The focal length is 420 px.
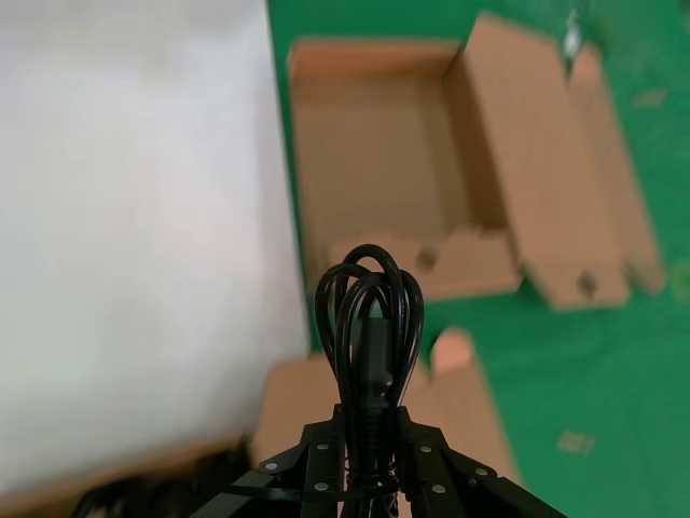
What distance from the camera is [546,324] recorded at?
0.432 m

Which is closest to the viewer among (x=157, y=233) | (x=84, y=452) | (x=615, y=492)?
(x=84, y=452)

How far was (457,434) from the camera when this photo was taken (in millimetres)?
383

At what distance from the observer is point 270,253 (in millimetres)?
380

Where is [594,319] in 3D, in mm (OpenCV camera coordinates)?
(261, 61, 443)

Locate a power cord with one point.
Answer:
(369, 312)

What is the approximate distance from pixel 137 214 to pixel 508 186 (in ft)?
1.109

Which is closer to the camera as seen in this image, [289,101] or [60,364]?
[60,364]

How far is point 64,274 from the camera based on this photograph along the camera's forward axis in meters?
0.332

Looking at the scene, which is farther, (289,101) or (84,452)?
(289,101)

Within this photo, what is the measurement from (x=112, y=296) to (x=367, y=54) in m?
0.328

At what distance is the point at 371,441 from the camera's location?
0.441 feet

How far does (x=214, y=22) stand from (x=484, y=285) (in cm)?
37.6

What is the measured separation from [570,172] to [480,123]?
126 millimetres

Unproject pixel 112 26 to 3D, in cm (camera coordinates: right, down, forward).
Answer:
(-22.4, -22.5, 39.9)

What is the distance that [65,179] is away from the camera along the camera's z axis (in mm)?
351

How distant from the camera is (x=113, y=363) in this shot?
0.326 meters

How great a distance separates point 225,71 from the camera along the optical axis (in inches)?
16.48
